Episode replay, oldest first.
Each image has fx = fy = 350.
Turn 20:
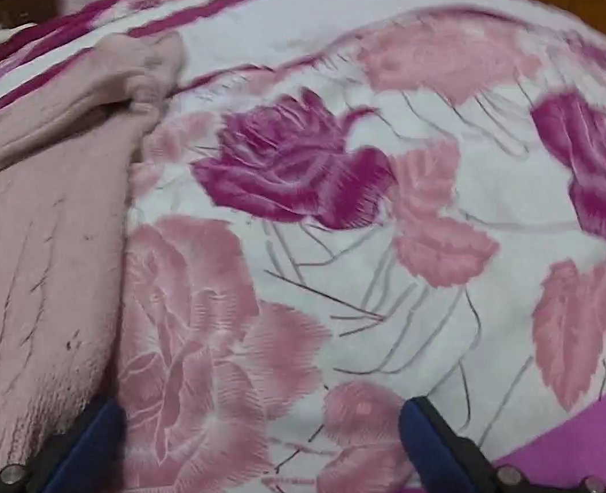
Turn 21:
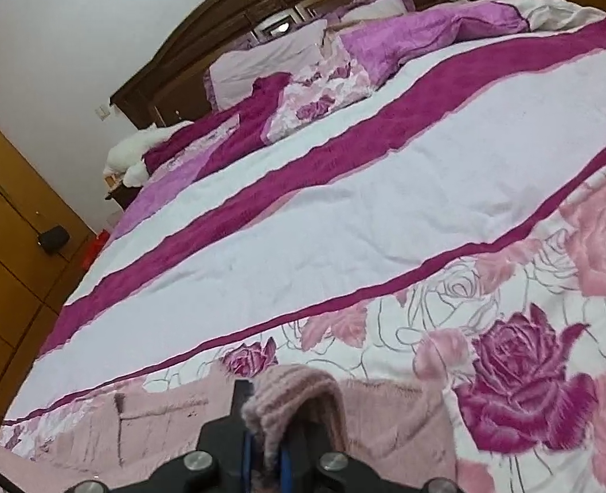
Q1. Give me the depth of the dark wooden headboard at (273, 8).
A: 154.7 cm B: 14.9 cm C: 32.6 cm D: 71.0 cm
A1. A

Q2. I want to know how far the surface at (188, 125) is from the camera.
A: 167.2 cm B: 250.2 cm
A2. A

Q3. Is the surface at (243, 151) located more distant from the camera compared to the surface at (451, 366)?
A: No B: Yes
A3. B

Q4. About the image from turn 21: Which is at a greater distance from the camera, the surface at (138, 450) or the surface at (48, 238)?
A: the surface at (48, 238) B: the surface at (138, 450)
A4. A

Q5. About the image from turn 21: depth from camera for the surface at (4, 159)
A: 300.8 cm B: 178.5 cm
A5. B

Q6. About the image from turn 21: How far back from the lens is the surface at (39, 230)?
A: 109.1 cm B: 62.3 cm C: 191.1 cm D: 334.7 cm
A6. C

